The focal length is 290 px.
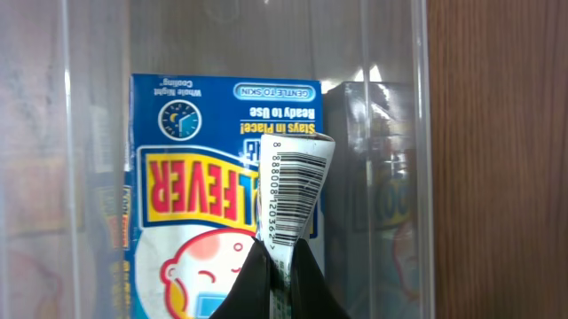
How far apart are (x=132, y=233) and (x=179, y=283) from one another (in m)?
0.035

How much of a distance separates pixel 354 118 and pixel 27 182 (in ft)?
0.666

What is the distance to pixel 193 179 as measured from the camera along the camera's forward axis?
0.149 meters

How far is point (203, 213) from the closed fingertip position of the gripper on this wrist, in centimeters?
6.8

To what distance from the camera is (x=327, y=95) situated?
0.200 meters

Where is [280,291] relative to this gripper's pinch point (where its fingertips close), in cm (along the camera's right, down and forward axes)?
(0.0, 0.3, -1.3)

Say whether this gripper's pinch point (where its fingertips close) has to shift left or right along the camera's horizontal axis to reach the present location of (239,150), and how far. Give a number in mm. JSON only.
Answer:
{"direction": "left", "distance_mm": 22}

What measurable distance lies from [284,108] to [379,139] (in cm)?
8.8

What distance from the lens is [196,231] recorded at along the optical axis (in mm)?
149

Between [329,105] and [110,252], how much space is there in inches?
6.54

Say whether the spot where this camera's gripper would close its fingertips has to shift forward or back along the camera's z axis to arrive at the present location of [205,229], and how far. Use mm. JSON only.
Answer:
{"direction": "forward", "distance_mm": 55}

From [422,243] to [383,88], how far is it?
12.2 cm

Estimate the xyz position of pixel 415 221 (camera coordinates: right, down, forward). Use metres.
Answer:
(0.102, 0.048, 0.218)

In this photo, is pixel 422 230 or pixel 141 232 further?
pixel 422 230

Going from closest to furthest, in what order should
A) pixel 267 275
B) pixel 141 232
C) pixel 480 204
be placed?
pixel 267 275 < pixel 141 232 < pixel 480 204

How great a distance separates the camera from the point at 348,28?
20.3 cm

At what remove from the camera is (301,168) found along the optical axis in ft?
0.277

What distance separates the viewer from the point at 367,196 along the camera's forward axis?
0.682ft

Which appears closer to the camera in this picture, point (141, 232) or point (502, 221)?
point (141, 232)

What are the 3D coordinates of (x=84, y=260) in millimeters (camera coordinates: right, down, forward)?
(-114, 59, 165)

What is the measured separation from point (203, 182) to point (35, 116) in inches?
4.09

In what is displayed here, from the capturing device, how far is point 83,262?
0.543 ft

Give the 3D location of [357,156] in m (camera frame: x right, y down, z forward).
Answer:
(0.054, -0.001, 0.206)

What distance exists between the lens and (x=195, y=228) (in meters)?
0.149

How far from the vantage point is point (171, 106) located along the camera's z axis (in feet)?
0.480

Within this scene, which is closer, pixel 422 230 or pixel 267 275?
pixel 267 275

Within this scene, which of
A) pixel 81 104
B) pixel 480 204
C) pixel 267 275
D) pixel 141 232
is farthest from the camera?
pixel 480 204
